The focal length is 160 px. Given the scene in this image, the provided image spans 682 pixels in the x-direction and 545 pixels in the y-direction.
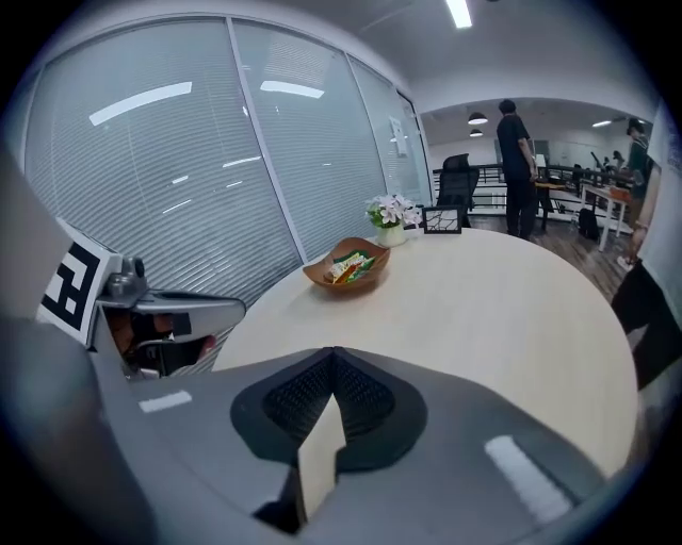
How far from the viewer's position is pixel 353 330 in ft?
1.032

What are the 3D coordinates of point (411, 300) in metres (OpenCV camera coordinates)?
(0.159, 0.064, 0.333)

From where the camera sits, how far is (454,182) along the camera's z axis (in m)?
1.258

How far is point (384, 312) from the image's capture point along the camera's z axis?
1.084 feet

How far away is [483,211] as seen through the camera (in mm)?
2354

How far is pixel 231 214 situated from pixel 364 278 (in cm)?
61.0

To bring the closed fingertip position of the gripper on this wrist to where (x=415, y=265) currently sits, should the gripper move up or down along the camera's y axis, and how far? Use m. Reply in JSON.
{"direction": "up", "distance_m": 0.071}

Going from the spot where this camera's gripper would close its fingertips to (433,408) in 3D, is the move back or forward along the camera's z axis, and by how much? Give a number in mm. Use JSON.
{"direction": "back", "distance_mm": 65}

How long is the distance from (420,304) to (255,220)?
0.713 meters

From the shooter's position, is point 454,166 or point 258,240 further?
point 454,166

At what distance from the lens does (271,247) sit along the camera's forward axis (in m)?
0.731

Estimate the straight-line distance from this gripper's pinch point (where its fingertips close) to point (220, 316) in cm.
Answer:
11.6

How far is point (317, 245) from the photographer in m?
0.913

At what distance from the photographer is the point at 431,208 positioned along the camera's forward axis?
22.12 inches

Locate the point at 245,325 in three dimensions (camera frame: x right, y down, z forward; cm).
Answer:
(-28.5, 16.3, 43.5)

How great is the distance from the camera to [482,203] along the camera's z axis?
2264 mm

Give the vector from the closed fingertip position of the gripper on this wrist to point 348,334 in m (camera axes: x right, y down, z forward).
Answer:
(0.026, 0.073, 0.201)

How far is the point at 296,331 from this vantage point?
35.9cm

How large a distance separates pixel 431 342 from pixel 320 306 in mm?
277

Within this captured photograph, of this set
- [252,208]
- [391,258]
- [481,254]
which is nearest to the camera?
[481,254]

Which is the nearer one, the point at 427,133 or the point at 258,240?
the point at 258,240

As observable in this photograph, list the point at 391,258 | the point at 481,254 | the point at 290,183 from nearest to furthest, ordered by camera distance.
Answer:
the point at 481,254 < the point at 391,258 < the point at 290,183

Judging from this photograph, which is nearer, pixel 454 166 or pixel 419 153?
pixel 454 166

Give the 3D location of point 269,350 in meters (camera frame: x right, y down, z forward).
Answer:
(-0.159, 0.180, 0.326)

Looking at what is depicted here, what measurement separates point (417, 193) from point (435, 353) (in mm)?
2395

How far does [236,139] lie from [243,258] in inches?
21.18

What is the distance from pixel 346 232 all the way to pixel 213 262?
0.801 meters
